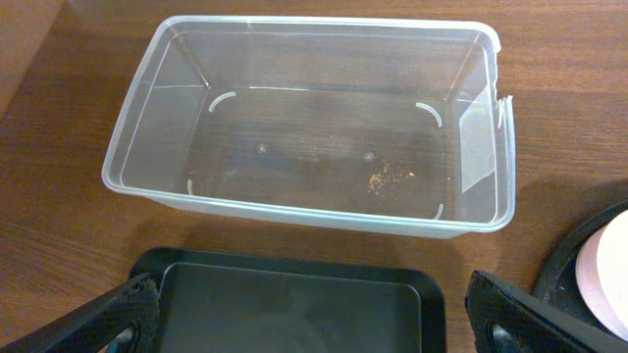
Prompt: Tell me the horizontal and vertical moves to align the end effector with the black tray at 245,304. Report lengths in mm. Leave out the unit. Count left and up as positive.
Response: [+65, -167]

Prompt: how far do I still have to push forward to be even with the black tray at 245,304
Report lengths in mm. Leave out the unit.
Response: 145

